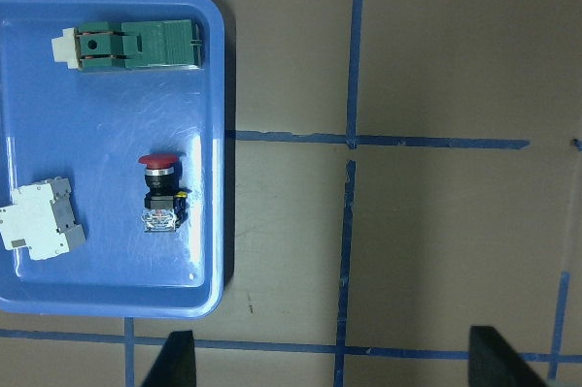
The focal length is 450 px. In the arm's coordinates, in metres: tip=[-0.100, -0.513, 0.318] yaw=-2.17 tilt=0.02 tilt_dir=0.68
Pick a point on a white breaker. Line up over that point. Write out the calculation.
White breaker: pixel (36, 223)
Spot straight below the gripper: (312, 198)
Error right in the picture ≈ -0.283 m
Error up in the picture ≈ -0.015 m
Picture right, in the arm's axes = (cos(yaw), sin(yaw)) = (cos(-2.17), sin(-2.17)) = (-0.564, -0.826)
Picture up, in the arm's axes = (-sin(yaw), cos(yaw)) = (0.826, -0.564)
Move = error right · picture right + error up · picture up = -0.283 · (-0.564, -0.826) + (-0.015) · (0.826, -0.564) = (0.147, 0.242) m
New position = tip + move = (-0.100, -0.513) + (0.147, 0.242) = (0.047, -0.271) m
Distance to move = √(0.147² + 0.242²) = 0.283 m
Lined up before moving (within 0.02 m)? 0.283 ≥ 0.02, so no
